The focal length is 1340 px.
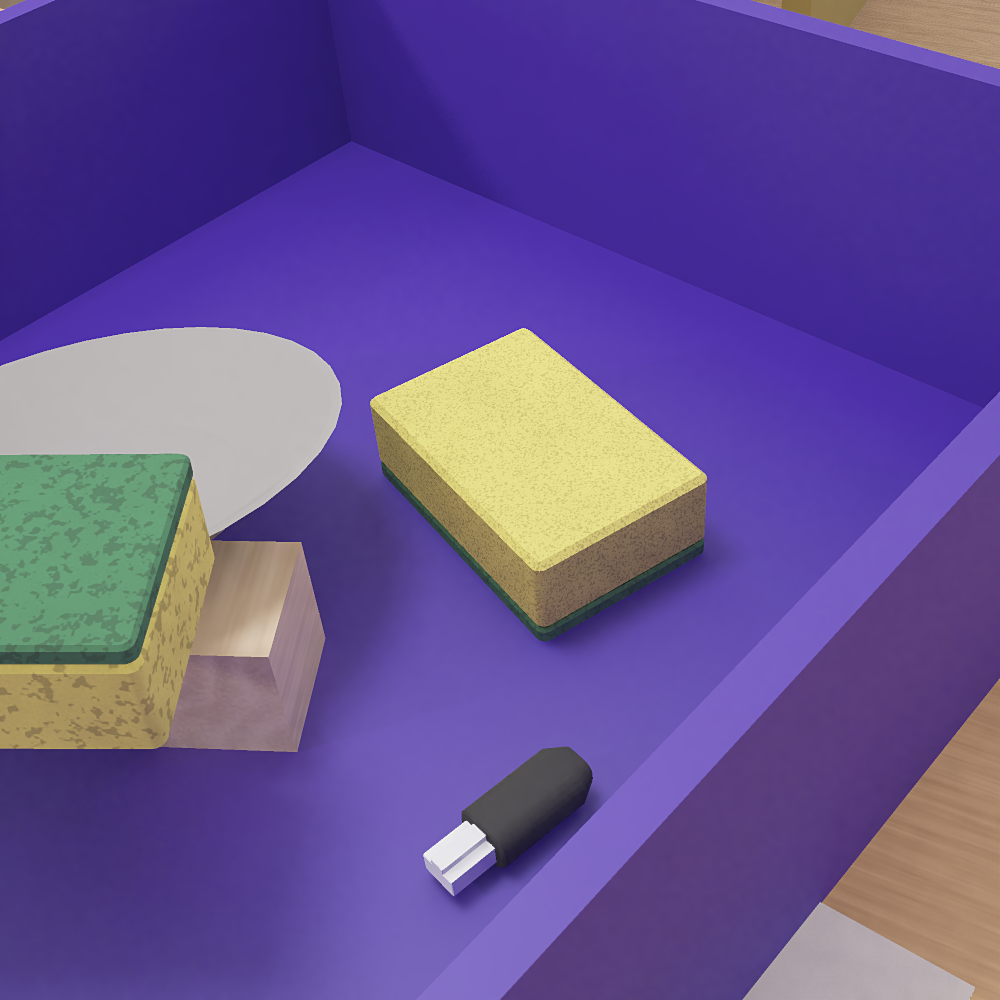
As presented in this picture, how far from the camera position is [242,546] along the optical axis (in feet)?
1.282

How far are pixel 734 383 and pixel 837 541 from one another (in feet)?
0.283

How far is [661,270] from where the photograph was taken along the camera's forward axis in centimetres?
54.9

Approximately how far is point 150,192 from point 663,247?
0.719 ft

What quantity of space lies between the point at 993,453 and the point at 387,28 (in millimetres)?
385

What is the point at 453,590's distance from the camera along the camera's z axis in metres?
0.430

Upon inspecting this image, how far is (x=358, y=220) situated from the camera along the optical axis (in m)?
0.595

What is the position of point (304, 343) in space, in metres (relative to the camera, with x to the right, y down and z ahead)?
(-0.077, -0.062, 0.532)

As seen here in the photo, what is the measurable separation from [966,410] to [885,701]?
0.200 meters

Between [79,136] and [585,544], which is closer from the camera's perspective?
[585,544]

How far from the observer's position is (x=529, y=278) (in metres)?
0.553

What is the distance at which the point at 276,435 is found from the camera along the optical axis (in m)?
0.419

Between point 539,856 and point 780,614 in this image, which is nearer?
point 539,856

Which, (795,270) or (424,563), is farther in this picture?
(795,270)

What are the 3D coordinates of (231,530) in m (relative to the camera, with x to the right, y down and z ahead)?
(-0.092, 0.010, 0.458)

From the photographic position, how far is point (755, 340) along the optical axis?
0.512 m

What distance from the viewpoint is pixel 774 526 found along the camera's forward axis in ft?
1.444
